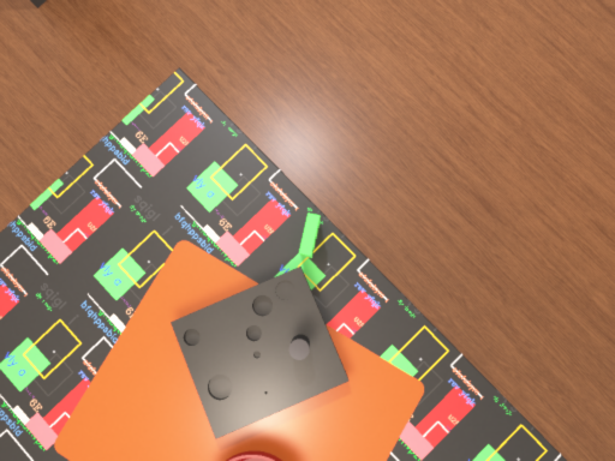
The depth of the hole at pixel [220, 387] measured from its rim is 0.8 cm.
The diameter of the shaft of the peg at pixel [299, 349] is 2.8 cm.
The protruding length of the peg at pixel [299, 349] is 4.6 cm.
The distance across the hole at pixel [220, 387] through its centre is 3.6 cm.
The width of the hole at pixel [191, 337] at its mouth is 2.5 cm.
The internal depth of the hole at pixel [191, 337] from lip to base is 0.9 cm.
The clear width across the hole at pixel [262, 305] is 3.0 cm.
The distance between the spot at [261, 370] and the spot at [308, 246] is 19.4 cm.
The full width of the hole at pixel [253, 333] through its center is 2.3 cm.
